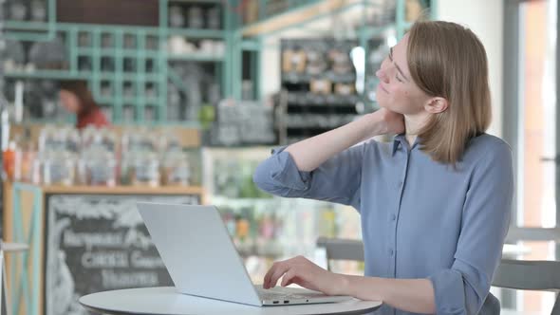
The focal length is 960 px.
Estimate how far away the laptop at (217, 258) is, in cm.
177.2
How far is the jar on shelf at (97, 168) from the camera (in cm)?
534.4
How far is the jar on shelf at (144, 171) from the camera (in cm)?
534.0
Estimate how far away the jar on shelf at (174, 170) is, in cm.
542.6
